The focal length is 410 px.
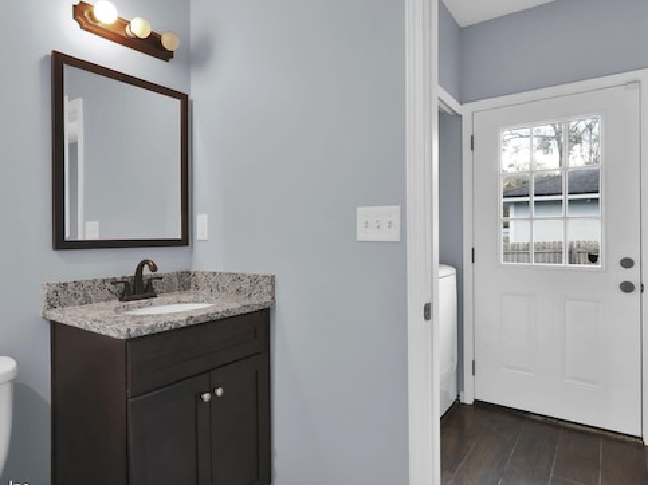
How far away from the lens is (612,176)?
7.68 ft

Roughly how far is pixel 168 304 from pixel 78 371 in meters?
0.39

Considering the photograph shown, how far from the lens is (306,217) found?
1.62m

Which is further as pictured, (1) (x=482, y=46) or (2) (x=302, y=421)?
(1) (x=482, y=46)

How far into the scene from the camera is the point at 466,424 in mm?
2537

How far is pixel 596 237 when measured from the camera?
242 cm

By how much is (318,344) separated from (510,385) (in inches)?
66.9

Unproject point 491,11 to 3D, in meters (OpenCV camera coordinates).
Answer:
(1.06, -1.47, 2.60)

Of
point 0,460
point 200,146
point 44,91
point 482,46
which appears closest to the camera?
point 0,460

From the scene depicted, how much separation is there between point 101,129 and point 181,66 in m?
0.53

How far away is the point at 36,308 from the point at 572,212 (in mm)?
2723

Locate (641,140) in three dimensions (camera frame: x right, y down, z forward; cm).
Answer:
(170, -55, 224)

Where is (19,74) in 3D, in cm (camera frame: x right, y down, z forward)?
(-105, -58, 137)

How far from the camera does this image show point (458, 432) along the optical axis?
8.01 feet

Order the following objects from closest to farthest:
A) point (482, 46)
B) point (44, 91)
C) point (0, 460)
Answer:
point (0, 460) < point (44, 91) < point (482, 46)

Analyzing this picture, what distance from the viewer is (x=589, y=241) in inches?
96.2

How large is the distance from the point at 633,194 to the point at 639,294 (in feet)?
1.76

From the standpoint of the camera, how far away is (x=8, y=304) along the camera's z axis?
1.37 metres

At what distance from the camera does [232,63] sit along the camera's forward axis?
1.80 meters

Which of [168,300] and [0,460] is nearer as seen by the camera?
[0,460]

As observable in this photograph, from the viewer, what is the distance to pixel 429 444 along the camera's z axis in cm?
139

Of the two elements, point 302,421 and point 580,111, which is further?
point 580,111

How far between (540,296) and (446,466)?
117cm
